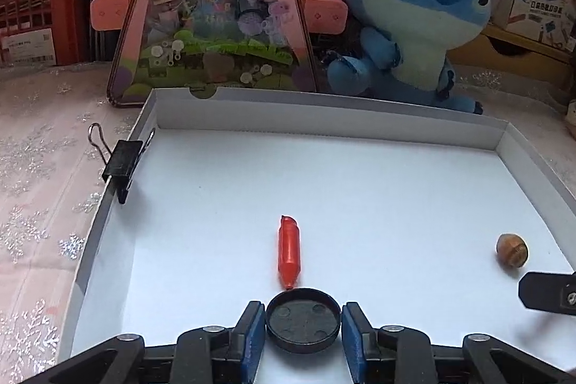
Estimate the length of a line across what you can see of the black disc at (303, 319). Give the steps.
Physical size ≈ 2.8 cm
Endpoints: (303, 288), (303, 353)
Apparent size = 353 - 288 = 65 px
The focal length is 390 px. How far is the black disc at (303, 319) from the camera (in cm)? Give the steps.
Depth = focal length × physical size / apparent size = 390 × 2.8 / 65 = 16.8 cm
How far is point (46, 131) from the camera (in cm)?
25.4
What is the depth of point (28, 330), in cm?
14.5
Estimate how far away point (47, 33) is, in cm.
31.2
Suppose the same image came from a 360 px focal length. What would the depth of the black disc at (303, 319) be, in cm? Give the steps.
Depth = focal length × physical size / apparent size = 360 × 2.8 / 65 = 15.5 cm
